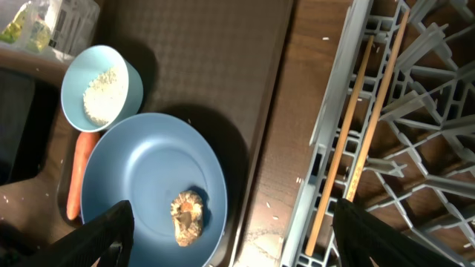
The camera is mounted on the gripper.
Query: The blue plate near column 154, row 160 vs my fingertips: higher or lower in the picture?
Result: higher
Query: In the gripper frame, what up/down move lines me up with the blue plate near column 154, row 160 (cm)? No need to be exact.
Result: down by 10 centimetres
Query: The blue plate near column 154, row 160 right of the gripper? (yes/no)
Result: no
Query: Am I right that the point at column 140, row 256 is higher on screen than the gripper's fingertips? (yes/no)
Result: no
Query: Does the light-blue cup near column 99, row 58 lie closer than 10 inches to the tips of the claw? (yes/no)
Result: no
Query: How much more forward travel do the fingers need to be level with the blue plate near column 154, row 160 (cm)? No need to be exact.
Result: around 21 centimetres
